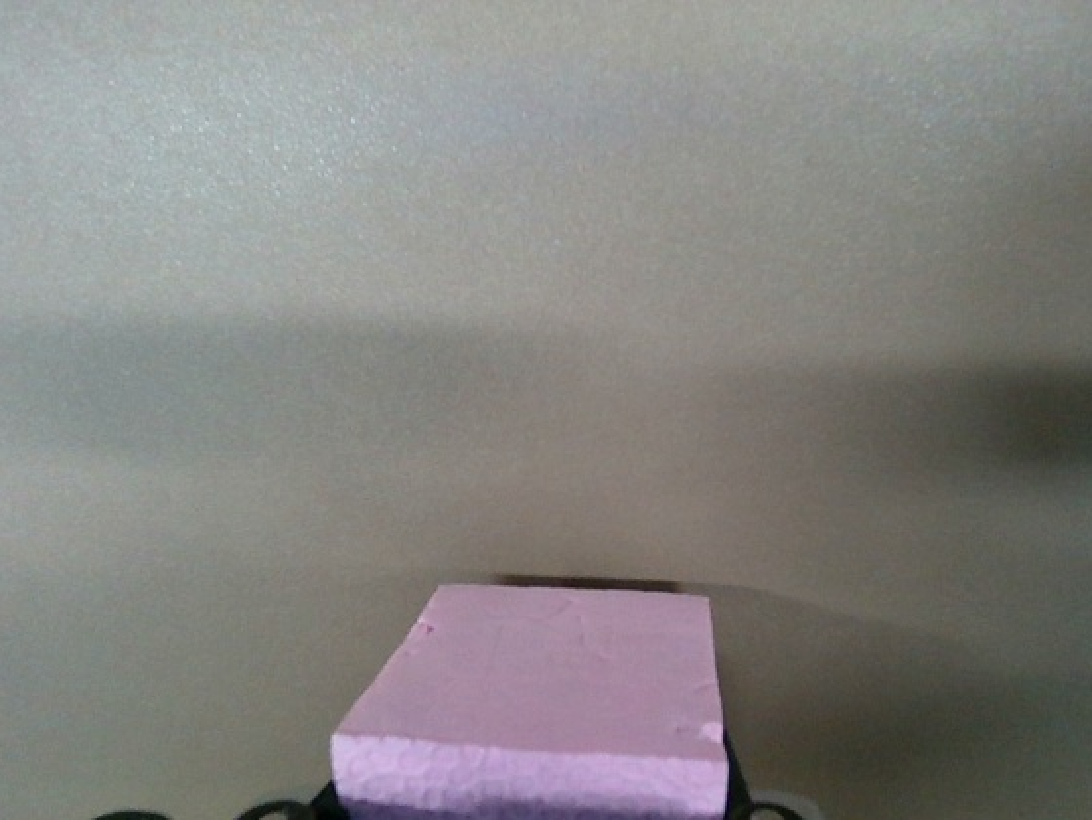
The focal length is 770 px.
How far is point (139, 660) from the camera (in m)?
0.20
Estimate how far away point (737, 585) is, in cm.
18.1
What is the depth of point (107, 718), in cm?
20.4
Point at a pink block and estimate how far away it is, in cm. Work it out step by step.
Pixel: (532, 765)
Opposite edges: (334, 766), (725, 766)
Apparent span = 725 − 334 = 391 px
True span ≈ 5.9 cm
Distance from the camera = focal length × true span ÷ apparent span = 770 × 5.9 ÷ 391 = 11.6 cm
